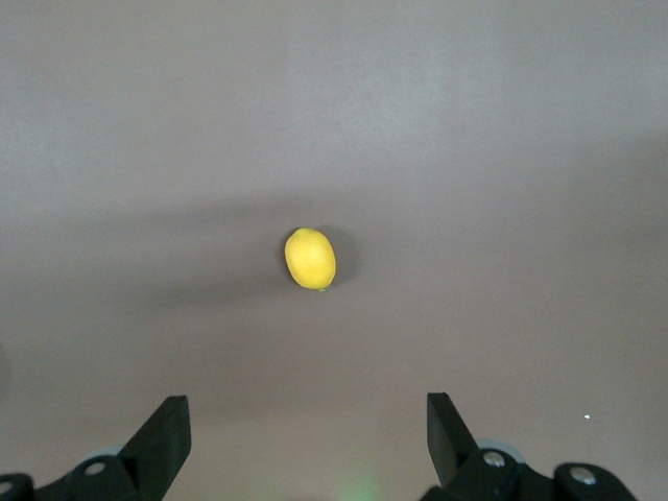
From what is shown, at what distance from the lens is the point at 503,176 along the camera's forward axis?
0.55 metres

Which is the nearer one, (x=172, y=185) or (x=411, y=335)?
(x=172, y=185)

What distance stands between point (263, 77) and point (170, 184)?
0.18m

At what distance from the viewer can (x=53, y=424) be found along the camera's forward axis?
23.94 inches

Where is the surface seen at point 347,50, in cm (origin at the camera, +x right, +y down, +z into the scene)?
(1.3, -25.2, 50.2)

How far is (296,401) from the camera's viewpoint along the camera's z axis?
24.24 inches

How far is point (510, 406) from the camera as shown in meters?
0.63

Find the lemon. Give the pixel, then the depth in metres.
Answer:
(311, 259), 0.513 metres

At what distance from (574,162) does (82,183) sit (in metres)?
0.66

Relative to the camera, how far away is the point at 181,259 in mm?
563

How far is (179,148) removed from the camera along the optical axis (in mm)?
527

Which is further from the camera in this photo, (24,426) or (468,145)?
(24,426)

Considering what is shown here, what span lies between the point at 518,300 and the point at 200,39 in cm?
55.5

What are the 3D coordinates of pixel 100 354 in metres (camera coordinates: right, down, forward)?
(-0.349, 0.151, 0.593)

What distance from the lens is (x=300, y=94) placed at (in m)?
0.51

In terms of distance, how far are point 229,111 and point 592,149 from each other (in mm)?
484

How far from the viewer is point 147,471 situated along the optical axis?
0.391 ft

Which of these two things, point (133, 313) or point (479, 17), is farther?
point (133, 313)
